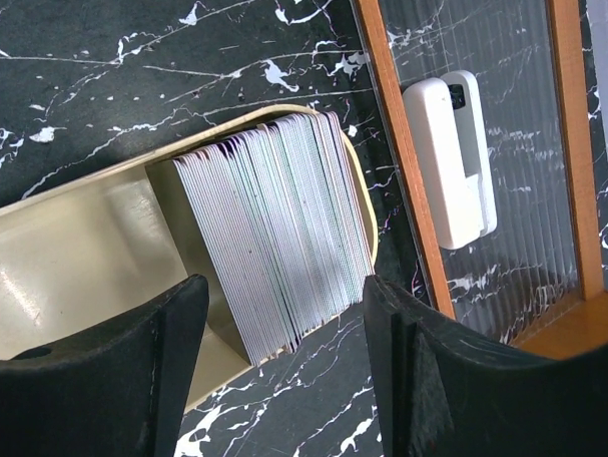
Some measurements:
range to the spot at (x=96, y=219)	17.1 cm
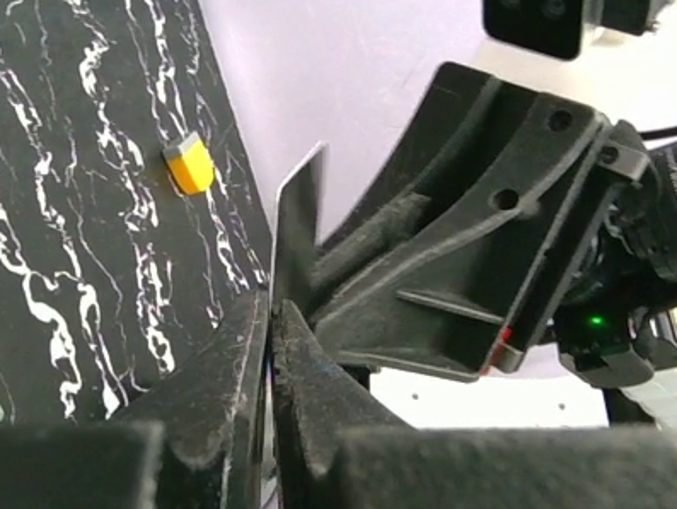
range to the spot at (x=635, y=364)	34.2 cm
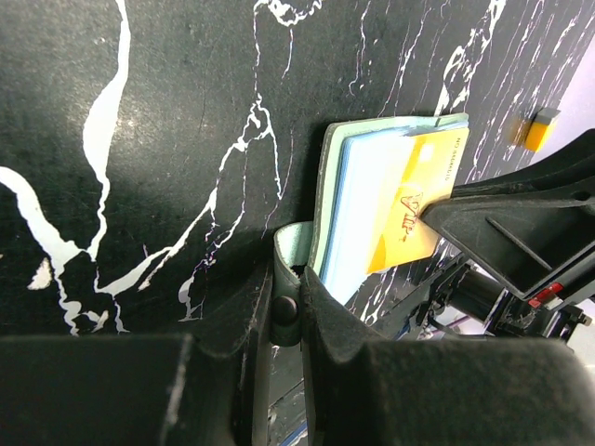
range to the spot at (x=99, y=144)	7.9 cm
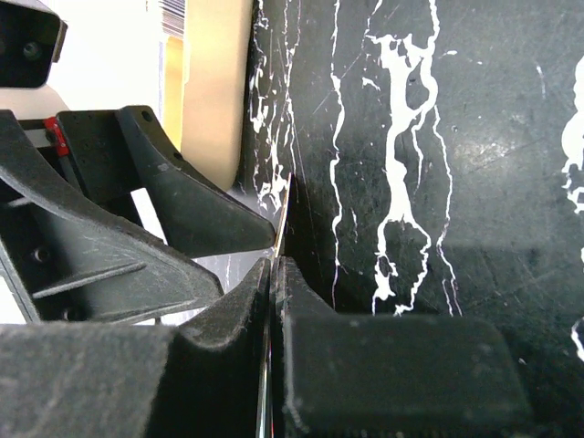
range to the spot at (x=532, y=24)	7.9 cm
